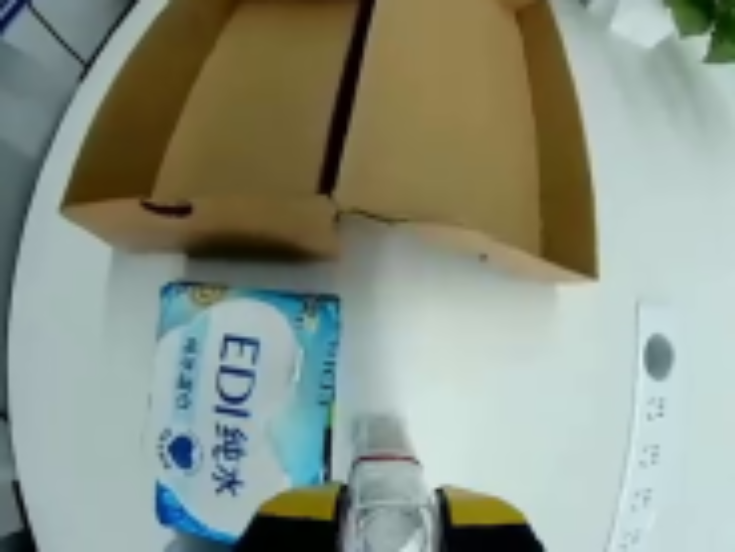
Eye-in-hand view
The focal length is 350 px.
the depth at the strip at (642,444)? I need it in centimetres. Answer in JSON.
{"answer_cm": 20.3}

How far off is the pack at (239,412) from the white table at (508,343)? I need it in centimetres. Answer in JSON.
{"answer_cm": 16.9}

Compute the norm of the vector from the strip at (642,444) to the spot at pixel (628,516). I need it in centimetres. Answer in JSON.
{"answer_cm": 6.9}

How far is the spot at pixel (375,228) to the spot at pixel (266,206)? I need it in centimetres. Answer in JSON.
{"answer_cm": 10.2}

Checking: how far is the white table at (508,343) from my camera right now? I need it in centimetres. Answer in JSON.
{"answer_cm": 21.6}

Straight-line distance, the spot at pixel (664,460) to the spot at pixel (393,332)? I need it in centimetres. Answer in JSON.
{"answer_cm": 27.9}

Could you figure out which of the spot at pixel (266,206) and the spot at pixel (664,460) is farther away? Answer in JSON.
{"answer": "spot at pixel (664,460)"}

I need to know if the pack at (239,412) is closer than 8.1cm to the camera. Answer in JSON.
{"answer": false}

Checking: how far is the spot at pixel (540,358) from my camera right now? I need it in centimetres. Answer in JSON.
{"answer_cm": 21.5}

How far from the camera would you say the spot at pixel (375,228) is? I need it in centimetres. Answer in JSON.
{"answer_cm": 22.8}

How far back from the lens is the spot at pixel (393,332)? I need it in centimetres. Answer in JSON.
{"answer_cm": 21.5}

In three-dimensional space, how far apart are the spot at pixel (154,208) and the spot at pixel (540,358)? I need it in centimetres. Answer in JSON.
{"answer_cm": 24.5}

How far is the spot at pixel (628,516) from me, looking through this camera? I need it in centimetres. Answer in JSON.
{"answer_cm": 18.8}

